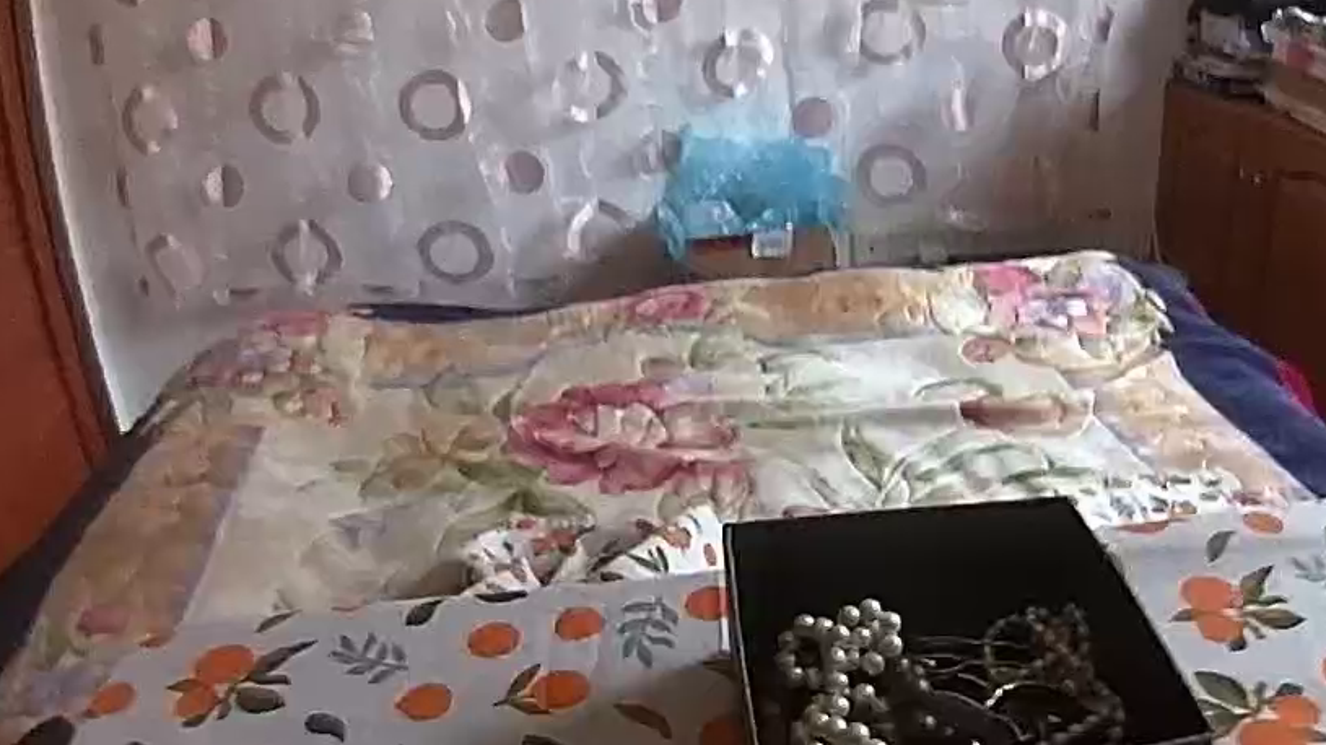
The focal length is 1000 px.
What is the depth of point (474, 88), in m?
1.809
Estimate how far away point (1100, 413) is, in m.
1.154
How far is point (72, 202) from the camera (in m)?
1.678
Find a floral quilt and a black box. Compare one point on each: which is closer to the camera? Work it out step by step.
Floral quilt: at (332, 456), depth: about 107.0 cm
Black box: at (955, 565), depth: about 35.8 cm
Compare the depths: 35.8 < 107.0
Closer to the camera: black box
